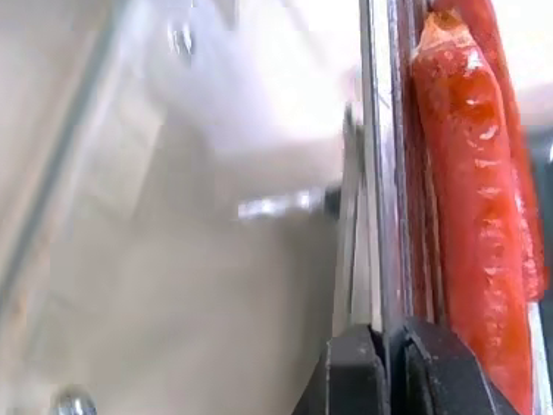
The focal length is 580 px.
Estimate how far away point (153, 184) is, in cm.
20.6
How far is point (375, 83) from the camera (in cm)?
11.2
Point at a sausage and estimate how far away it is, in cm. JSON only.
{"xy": [459, 94], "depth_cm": 11.6}
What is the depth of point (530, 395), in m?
0.107
